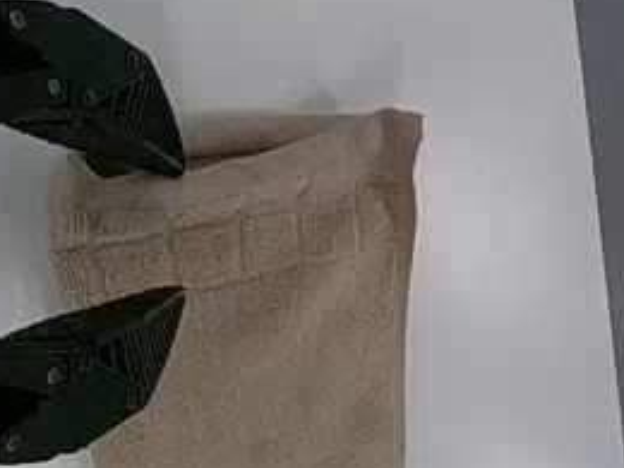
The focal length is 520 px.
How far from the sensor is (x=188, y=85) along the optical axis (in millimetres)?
222

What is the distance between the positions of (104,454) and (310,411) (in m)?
0.095

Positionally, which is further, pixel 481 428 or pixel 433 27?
pixel 481 428

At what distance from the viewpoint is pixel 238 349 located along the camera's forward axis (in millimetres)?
240

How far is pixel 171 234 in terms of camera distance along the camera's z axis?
21.5 centimetres

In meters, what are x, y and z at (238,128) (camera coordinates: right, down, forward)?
(-0.031, -0.046, 0.229)

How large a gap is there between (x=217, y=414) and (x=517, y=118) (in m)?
0.235

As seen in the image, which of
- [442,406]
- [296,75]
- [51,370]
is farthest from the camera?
[442,406]

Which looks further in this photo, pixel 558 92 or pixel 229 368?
pixel 558 92

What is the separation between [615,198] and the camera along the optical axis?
173.4cm

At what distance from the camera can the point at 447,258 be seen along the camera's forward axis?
1.019ft

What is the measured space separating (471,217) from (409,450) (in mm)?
160

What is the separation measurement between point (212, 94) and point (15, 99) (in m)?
0.113

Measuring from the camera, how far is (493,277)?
0.333m

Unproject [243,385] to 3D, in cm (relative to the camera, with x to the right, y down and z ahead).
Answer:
(-3.1, 7.1, 24.7)

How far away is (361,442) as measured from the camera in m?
0.281

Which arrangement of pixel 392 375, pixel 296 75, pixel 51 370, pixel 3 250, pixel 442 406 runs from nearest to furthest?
1. pixel 51 370
2. pixel 3 250
3. pixel 296 75
4. pixel 392 375
5. pixel 442 406

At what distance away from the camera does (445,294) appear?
12.54 inches

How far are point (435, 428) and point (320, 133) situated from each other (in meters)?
0.227

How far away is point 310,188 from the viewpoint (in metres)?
0.236

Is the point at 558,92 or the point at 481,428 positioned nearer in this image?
the point at 558,92

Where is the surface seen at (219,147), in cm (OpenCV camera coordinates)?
(-3.9, -3.7, 22.7)

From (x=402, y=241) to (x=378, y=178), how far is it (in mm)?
36
